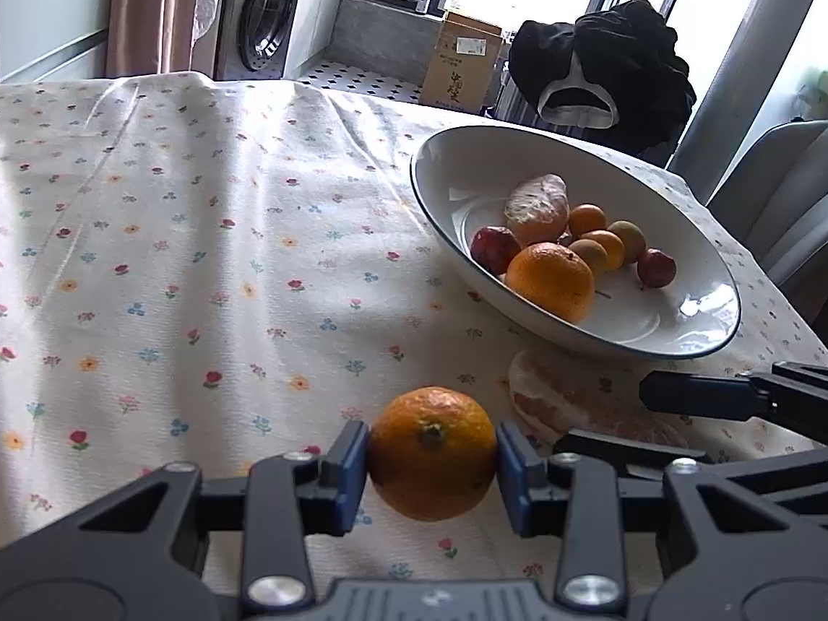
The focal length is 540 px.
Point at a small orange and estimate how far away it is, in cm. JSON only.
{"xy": [431, 455], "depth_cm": 12.7}
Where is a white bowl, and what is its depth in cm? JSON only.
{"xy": [463, 171], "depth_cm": 31.6}
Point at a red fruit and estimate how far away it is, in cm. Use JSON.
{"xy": [496, 246], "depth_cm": 25.9}
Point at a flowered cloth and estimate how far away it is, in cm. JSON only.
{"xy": [110, 282], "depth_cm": 20.1}
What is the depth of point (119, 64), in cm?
87.3
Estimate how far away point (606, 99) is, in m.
1.074
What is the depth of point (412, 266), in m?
0.271
